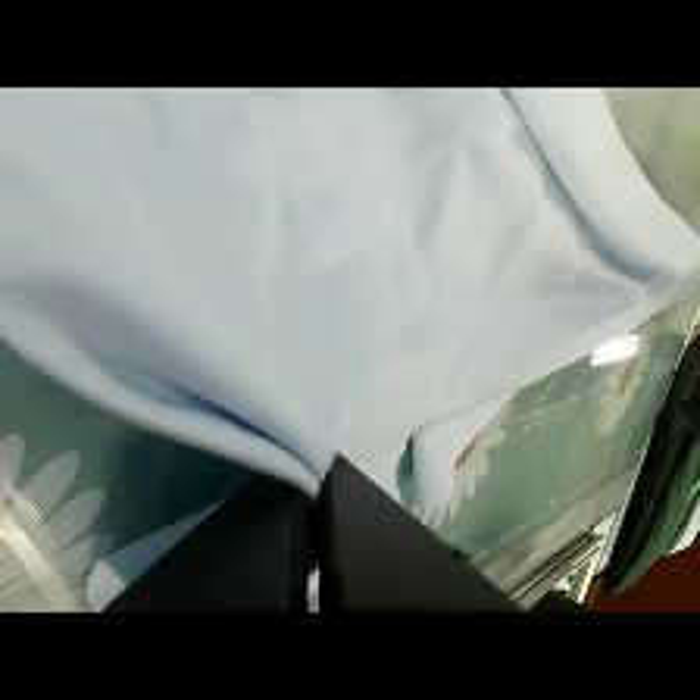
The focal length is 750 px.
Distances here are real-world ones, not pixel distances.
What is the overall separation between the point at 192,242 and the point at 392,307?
4.64 inches

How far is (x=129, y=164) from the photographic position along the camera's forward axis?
0.209 m

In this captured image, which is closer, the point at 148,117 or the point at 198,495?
the point at 148,117

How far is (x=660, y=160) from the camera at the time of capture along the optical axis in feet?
1.796

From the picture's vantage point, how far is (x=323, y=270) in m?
0.289

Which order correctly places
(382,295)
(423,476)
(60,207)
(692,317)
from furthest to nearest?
(692,317) > (423,476) > (382,295) > (60,207)

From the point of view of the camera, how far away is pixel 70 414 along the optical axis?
0.729ft

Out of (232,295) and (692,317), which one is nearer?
(232,295)

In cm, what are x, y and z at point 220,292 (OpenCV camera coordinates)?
(-3.5, -2.3, 25.1)

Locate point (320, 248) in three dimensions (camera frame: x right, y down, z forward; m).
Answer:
(-0.002, -0.043, 0.284)

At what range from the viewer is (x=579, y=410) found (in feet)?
2.038

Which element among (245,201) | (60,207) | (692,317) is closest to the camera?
(60,207)

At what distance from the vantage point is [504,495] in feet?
1.817

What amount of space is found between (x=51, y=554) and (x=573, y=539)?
633 mm

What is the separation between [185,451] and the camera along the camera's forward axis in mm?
266

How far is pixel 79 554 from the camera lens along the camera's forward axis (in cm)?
24.4

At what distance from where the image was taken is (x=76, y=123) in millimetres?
193

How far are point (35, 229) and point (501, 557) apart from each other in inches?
19.61

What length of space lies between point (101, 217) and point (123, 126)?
0.083ft

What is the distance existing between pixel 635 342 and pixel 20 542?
1.935ft

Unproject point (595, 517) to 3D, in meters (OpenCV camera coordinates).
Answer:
(0.287, 0.166, 0.801)

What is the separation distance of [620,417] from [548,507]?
0.474 feet

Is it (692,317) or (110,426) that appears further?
(692,317)
